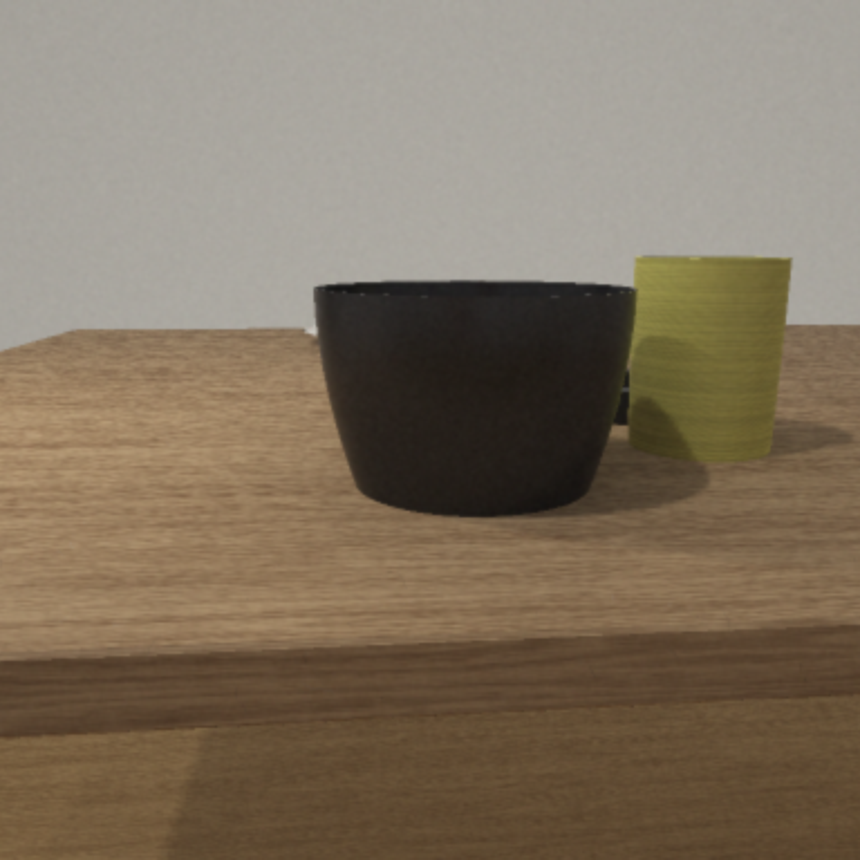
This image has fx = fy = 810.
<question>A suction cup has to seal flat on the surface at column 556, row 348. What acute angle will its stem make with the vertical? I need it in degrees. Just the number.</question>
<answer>85</answer>
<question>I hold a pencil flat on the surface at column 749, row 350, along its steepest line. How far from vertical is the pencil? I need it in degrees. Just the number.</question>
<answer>1</answer>
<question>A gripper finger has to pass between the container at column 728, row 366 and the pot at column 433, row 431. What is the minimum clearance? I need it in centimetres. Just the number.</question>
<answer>4.0</answer>
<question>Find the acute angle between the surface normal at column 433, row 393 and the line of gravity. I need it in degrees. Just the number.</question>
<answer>81</answer>
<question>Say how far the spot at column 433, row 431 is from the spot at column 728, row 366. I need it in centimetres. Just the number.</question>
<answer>20.0</answer>
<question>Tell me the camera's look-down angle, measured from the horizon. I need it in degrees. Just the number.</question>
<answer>13</answer>
